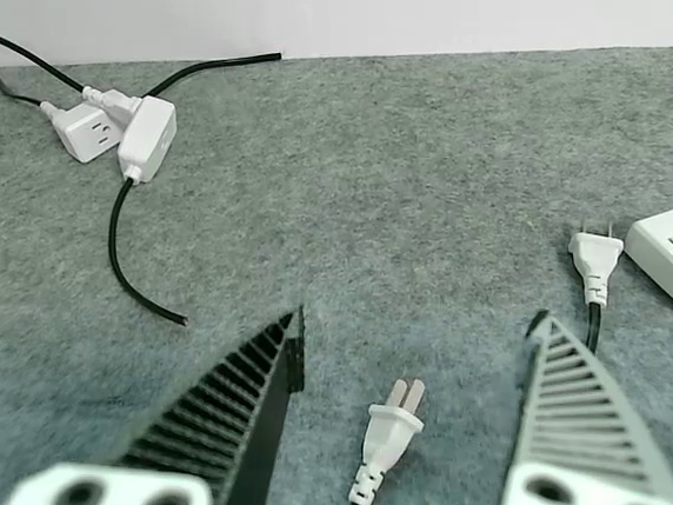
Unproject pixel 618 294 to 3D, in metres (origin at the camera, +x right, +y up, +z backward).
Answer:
(0.137, -0.020, -0.261)

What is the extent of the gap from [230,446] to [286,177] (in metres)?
0.256

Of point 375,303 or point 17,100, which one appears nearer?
point 375,303

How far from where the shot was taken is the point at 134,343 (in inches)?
10.25

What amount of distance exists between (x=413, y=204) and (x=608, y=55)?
8.31 inches

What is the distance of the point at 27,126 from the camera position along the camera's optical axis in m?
0.381

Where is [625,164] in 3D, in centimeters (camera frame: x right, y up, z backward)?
(17.1, 5.2, -31.8)

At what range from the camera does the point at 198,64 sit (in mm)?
411

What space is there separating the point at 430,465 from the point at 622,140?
23.8 centimetres

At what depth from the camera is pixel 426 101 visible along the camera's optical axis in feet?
1.210

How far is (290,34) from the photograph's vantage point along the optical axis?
1.335 ft

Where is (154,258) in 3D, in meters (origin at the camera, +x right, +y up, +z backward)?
(-0.101, -0.003, -0.294)

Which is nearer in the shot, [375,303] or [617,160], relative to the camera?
[375,303]

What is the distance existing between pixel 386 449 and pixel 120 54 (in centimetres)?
37.5

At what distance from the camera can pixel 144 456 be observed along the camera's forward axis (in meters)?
0.081

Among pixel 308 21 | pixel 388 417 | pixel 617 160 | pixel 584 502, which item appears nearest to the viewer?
pixel 584 502

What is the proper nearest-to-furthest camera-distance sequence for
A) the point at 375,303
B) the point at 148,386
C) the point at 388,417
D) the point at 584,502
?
the point at 584,502 < the point at 388,417 < the point at 148,386 < the point at 375,303

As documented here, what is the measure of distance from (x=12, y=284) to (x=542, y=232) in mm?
290

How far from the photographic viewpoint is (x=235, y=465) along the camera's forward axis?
0.084 meters

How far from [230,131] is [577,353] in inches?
11.84

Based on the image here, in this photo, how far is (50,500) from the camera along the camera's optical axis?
0.070m

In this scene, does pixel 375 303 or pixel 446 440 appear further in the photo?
pixel 375 303

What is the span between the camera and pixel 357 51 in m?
0.414
